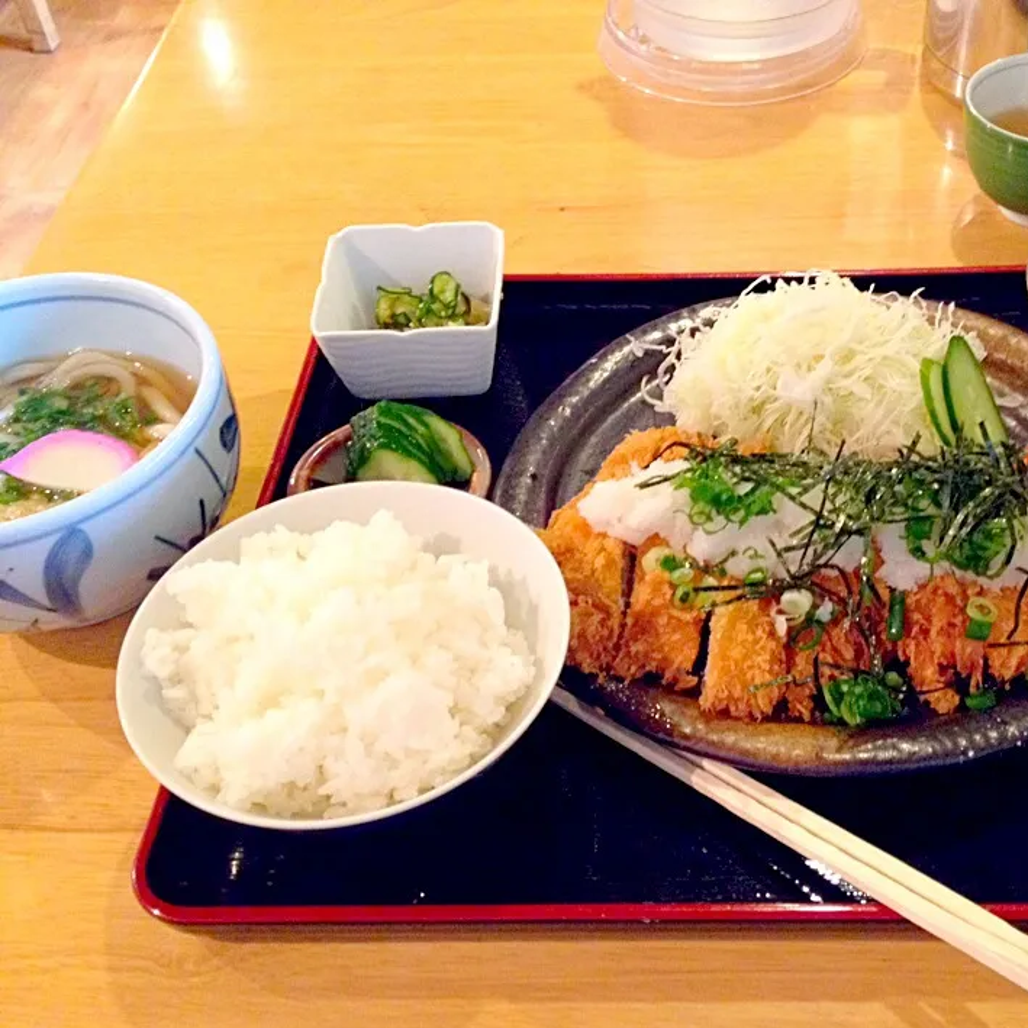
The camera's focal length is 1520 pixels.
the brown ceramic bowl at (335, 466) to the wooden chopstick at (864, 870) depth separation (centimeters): 12
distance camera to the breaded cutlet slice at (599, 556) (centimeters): 53
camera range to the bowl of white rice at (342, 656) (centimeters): 46
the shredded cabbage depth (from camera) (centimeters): 59
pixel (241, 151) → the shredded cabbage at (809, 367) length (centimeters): 33
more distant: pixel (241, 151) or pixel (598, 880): pixel (241, 151)
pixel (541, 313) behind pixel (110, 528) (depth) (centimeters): 16
